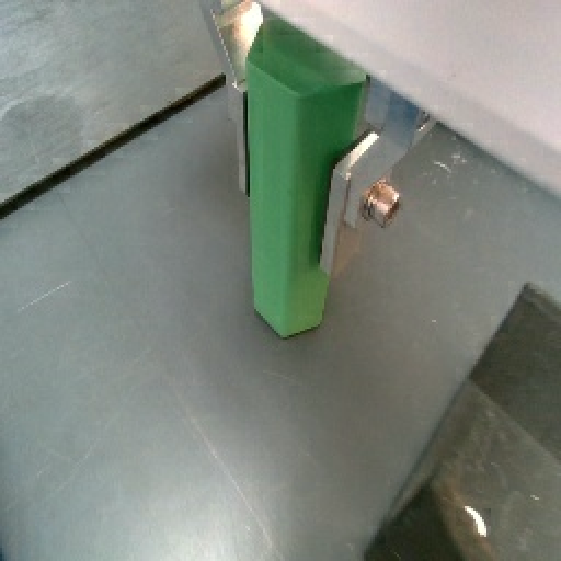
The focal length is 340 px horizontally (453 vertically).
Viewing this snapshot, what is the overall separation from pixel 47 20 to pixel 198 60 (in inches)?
4.09

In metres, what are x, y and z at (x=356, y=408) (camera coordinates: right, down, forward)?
(0.038, 0.044, 0.159)

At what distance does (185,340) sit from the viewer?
178mm

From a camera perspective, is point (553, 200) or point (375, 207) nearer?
point (375, 207)

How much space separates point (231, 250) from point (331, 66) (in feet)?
0.367

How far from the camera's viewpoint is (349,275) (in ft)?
0.644

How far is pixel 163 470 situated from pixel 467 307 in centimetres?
16.5

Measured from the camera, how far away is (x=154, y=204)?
227 millimetres

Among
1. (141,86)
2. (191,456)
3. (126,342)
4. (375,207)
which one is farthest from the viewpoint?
(141,86)

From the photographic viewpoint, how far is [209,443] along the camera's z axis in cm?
15.3

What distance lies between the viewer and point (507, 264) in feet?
0.649

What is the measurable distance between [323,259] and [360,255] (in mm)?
67

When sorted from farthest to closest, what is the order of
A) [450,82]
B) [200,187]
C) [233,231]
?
[200,187] > [233,231] > [450,82]

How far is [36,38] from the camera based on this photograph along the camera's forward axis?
22.5 cm

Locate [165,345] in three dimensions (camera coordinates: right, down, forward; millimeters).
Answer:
(-56, 24, 177)

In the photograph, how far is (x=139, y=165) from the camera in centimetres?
24.7

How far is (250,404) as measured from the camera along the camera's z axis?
6.34 inches

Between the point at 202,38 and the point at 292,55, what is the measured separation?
8.00 inches

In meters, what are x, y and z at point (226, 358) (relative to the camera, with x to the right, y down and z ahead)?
(-0.024, 0.028, 0.173)

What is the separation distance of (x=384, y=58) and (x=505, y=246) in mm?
179

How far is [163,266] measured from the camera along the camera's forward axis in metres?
0.202

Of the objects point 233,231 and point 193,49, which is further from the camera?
point 193,49
